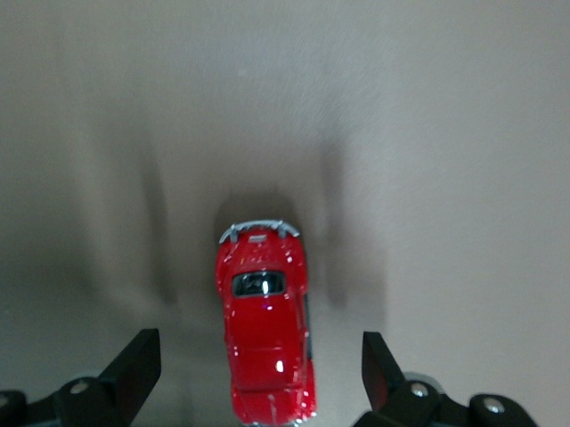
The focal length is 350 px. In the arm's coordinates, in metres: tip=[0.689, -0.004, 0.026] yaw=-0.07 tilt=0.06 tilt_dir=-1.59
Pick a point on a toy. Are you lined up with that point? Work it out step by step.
Toy: at (262, 285)
Where the gripper would land: (264, 340)
Error right in the picture ≈ 0.001 m
Error up in the picture ≈ 0.034 m
Picture right, in the arm's axes = (cos(yaw), sin(yaw)) = (cos(-0.07), sin(-0.07)) = (0.998, -0.070)
Picture up, in the arm's axes = (-sin(yaw), cos(yaw)) = (0.070, 0.998)
Move = error right × picture right + error up × picture up = 0.001 × (0.998, -0.070) + 0.034 × (0.070, 0.998) = (0.003, 0.034) m
New position = tip + move = (0.689, -0.004) + (0.003, 0.034) = (0.692, 0.030) m
Length of the move = √(0.003² + 0.034²) = 0.034 m
Lined up (within 0.02 m)? 0.034 ≥ 0.02, so no
